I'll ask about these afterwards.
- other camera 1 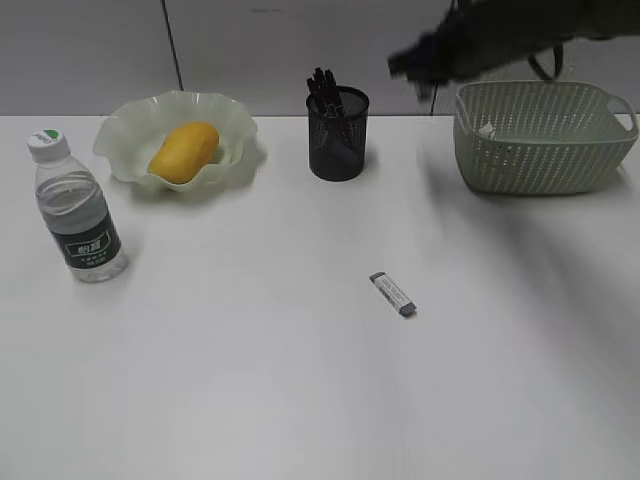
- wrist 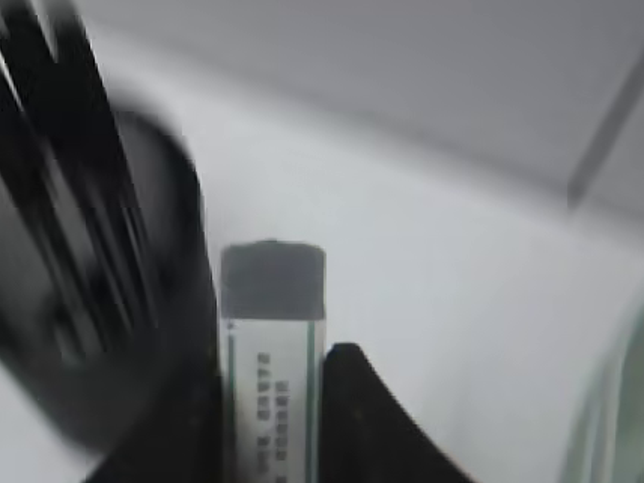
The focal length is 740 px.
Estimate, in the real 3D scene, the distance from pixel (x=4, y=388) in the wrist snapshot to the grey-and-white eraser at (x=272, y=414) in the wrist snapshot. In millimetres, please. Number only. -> 186
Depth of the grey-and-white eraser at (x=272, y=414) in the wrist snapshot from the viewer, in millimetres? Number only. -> 105
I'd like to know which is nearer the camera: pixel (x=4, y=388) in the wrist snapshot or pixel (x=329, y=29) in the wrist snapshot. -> pixel (x=4, y=388) in the wrist snapshot
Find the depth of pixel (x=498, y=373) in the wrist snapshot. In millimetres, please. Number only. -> 280
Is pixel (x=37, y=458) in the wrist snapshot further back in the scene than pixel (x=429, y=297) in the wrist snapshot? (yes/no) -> No.
